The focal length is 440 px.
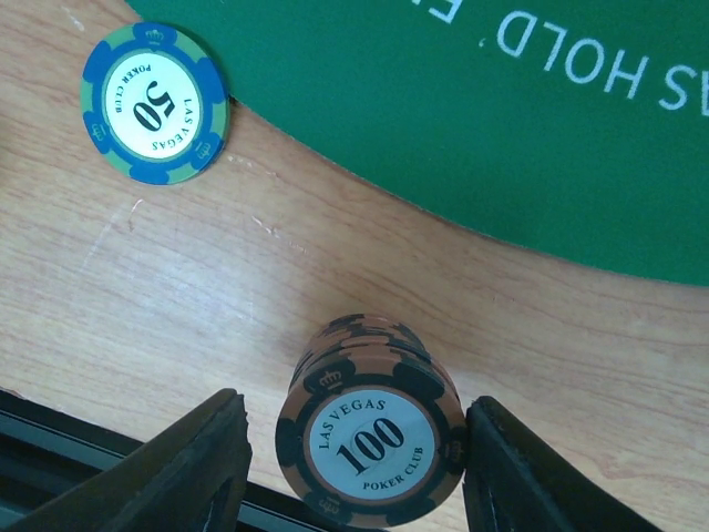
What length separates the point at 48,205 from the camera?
12.3cm

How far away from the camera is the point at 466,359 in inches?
4.99

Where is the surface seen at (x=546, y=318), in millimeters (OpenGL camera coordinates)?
(55, -15, -123)

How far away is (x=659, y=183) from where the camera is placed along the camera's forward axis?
0.367ft

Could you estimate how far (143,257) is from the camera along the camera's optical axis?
0.125 metres

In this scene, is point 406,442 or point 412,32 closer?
point 406,442

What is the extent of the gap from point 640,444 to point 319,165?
126 mm

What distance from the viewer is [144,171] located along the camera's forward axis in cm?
11.6

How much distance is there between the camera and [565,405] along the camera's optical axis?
0.421 ft

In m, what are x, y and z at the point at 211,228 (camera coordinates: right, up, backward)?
(-0.041, 0.010, -0.122)

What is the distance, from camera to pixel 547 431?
130mm

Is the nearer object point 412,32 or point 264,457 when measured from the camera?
point 412,32

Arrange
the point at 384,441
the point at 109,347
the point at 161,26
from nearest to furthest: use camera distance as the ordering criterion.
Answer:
the point at 384,441
the point at 161,26
the point at 109,347

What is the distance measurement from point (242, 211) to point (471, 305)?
70 millimetres

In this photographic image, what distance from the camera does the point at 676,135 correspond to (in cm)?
10.9

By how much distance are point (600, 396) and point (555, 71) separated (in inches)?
3.63

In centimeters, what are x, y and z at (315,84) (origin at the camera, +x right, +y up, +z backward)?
(-1.0, 4.6, -11.1)

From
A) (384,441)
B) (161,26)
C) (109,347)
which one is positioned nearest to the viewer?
(384,441)

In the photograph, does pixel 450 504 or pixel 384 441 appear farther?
pixel 450 504

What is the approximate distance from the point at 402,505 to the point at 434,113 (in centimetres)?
9.2

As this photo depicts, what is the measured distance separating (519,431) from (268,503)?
0.331ft

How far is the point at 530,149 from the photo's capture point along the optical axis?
0.112m

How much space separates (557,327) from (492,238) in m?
0.033
